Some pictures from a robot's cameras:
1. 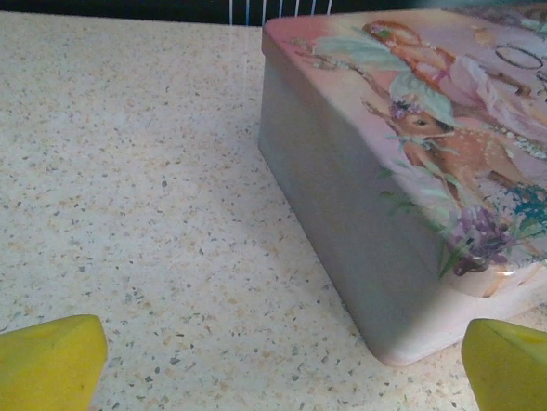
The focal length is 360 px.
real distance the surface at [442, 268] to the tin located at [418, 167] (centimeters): 3.6
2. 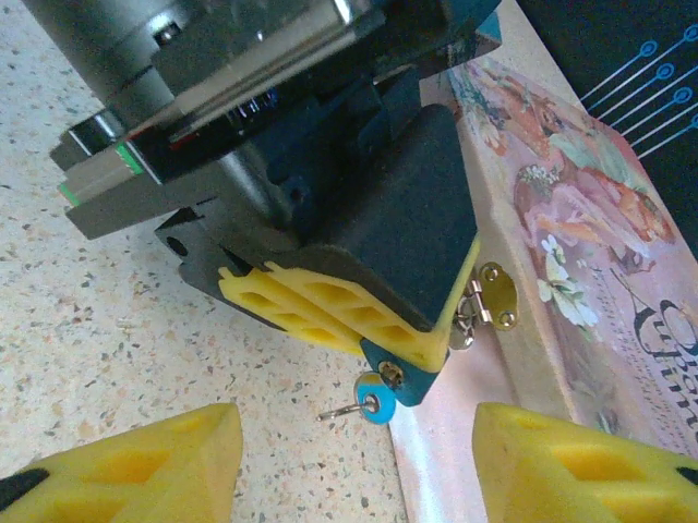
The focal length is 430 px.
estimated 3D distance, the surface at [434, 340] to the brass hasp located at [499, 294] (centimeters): 4.5
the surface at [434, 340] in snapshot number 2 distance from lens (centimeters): 10.5
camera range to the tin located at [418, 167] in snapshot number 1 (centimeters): 12.6
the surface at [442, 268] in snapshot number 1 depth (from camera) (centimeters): 10.9
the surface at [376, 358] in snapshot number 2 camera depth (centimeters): 12.3
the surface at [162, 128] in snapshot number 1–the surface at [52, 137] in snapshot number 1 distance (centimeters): 7.4
